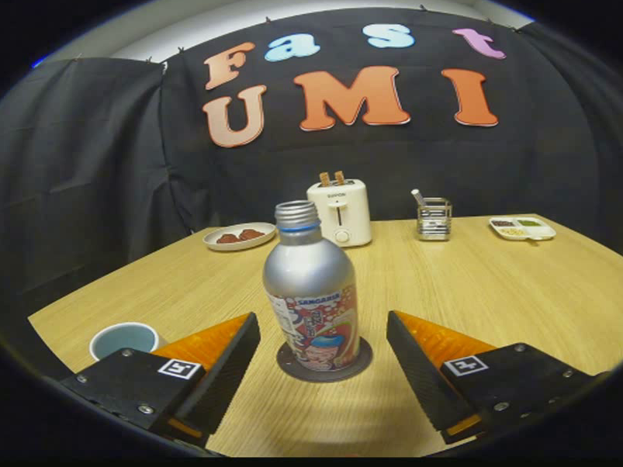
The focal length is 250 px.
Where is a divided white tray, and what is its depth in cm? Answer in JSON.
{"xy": [522, 228], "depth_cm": 46.0}
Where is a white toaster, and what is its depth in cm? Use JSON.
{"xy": [340, 212], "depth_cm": 59.2}
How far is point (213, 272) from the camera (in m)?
0.53
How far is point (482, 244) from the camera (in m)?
0.46
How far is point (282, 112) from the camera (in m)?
0.84
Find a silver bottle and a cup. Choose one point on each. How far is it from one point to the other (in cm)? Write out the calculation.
Silver bottle: at (310, 290), depth: about 17.1 cm
Cup: at (125, 339), depth: about 15.4 cm
Offset across the image: about 18.6 cm
Depth offset = 17.1 - 15.4 = 1.7 cm
Total distance = sqrt(offset across the image^2 + depth offset^2) = sqrt(18.6^2 + 1.7^2) = 18.7 cm
